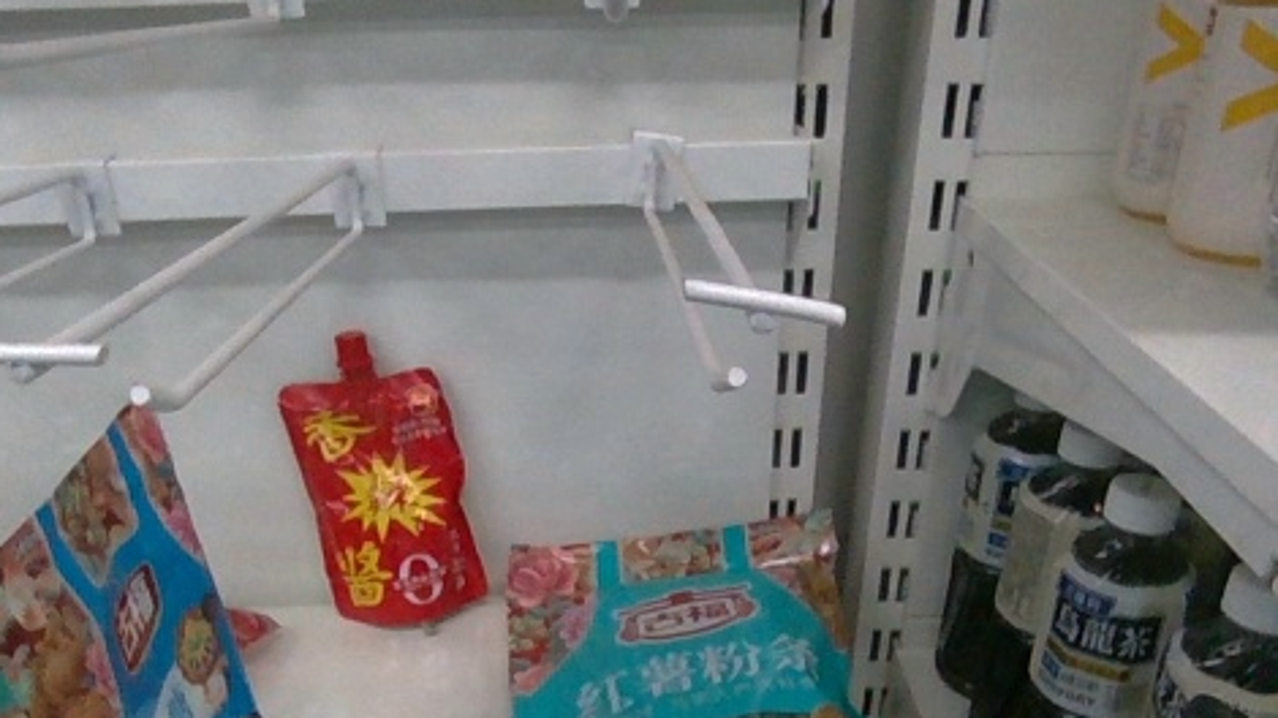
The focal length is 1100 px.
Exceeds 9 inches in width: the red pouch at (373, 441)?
No.
